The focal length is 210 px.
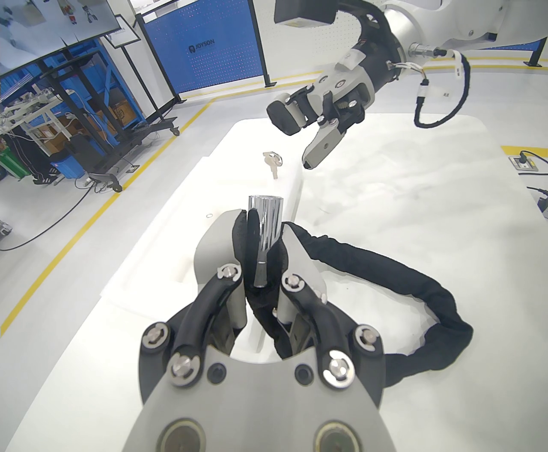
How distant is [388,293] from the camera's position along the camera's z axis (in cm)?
22.8

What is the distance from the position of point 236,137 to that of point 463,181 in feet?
1.600

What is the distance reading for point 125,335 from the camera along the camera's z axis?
0.250 meters

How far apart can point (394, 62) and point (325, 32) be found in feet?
9.381

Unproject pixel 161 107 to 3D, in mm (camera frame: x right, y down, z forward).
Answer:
(-1497, -1823, 2966)

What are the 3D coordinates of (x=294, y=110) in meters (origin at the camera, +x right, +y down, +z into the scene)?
(0.046, -0.167, 0.283)

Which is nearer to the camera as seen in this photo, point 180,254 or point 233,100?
point 180,254

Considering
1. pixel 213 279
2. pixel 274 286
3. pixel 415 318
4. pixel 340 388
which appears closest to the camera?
pixel 340 388

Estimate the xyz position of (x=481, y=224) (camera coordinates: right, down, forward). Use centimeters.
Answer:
(29.7, -0.7, 25.8)

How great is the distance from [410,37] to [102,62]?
129.20 inches

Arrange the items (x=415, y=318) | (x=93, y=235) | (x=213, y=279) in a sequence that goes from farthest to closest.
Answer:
(x=93, y=235)
(x=415, y=318)
(x=213, y=279)

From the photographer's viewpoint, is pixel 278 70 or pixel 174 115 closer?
pixel 278 70

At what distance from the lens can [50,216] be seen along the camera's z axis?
183.3 cm

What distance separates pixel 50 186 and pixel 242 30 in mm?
2997

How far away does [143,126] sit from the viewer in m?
2.338

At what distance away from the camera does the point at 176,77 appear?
9.686ft

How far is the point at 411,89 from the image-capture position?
6.031 feet

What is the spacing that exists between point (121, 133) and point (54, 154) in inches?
35.64

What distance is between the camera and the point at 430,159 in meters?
0.355

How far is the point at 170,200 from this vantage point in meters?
0.358

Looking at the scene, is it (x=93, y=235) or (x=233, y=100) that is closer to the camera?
(x=93, y=235)

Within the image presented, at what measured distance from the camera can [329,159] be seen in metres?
0.409

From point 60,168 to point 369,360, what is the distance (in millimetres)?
3300
